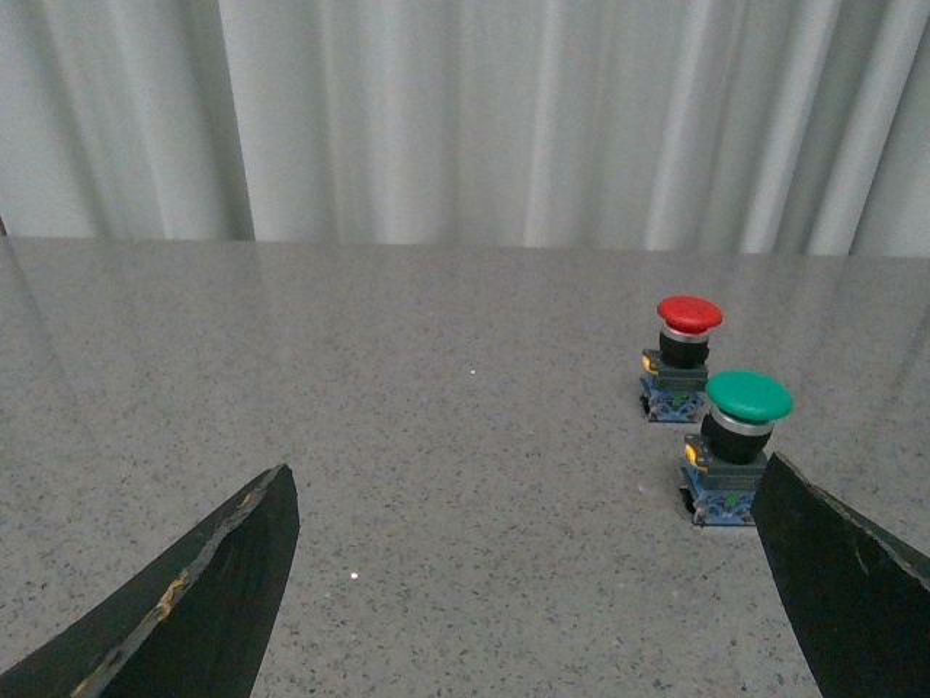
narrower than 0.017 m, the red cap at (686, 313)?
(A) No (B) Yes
(A) No
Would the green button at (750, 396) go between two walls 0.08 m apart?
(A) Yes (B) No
(A) Yes
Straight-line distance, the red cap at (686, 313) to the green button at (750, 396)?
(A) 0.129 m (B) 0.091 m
(B) 0.091 m
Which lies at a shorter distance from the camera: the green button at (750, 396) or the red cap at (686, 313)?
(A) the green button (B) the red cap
(A) the green button
